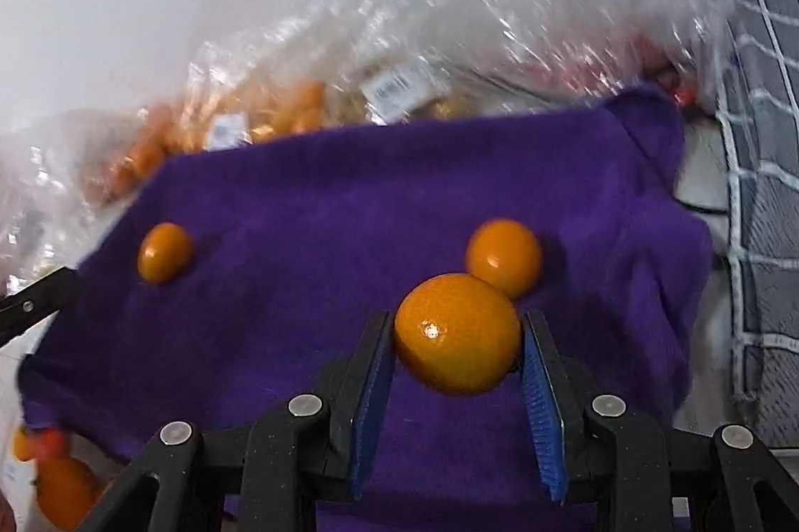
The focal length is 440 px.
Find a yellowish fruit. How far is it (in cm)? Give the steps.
Position in the image: (457, 332)
Edge pixels: (401, 302), (512, 366)
Size in the image = √((512 - 401)² + (366 - 302)²) = 128 px
Physical size ≈ 3.3 cm
Distance = focal length × physical size / size in the image = 440 × 3.3 / 128 = 11.3 cm
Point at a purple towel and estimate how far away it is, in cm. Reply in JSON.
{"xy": [312, 233], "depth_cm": 24.3}
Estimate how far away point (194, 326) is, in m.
0.20
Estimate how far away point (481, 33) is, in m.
0.28
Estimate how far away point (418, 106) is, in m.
0.28
